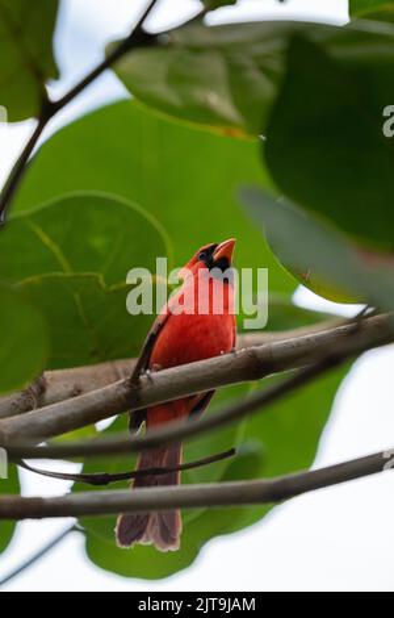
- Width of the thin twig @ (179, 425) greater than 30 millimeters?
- No.
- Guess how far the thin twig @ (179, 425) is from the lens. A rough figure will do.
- 1.12 meters.
